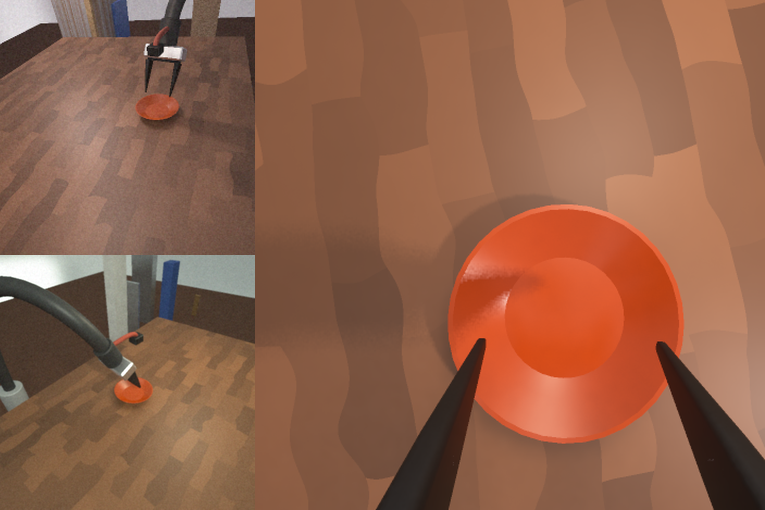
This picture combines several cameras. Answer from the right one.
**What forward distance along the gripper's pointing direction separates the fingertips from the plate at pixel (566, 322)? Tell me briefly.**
About 52 mm, forward only.

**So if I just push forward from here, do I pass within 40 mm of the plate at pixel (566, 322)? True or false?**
True

